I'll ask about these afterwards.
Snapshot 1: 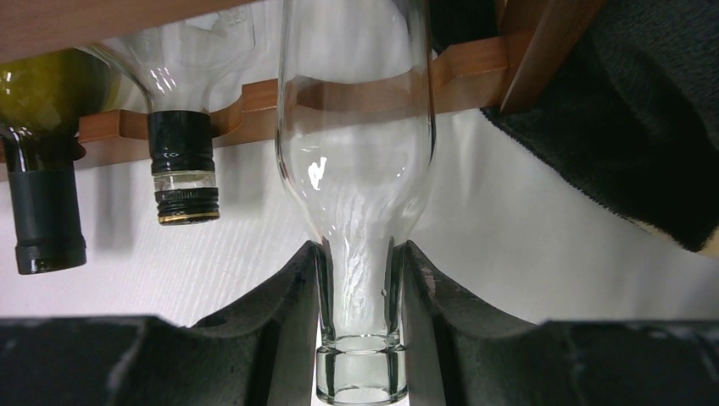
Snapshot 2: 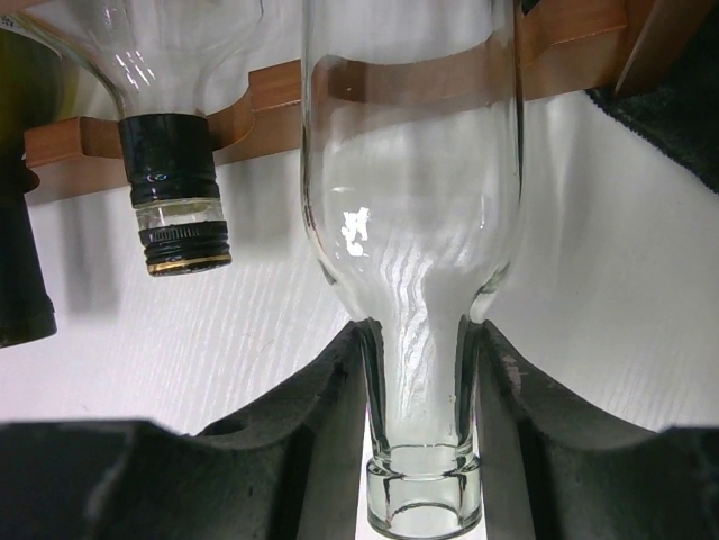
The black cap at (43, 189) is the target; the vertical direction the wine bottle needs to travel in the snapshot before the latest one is down.
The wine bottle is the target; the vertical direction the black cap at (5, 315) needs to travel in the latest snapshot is up.
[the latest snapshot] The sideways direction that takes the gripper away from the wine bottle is right.
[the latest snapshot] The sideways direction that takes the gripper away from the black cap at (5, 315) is right.
